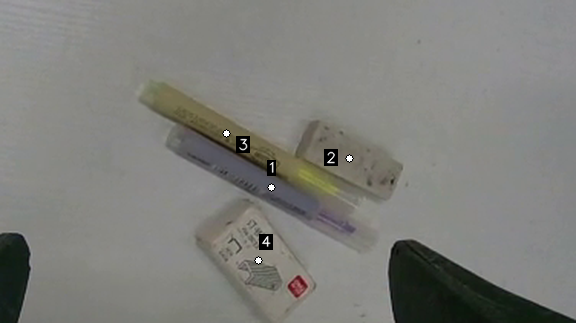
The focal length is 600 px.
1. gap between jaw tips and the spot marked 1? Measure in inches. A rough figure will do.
5 in
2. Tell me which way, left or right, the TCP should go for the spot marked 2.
right
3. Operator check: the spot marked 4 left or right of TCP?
right
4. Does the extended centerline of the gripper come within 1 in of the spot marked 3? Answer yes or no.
no
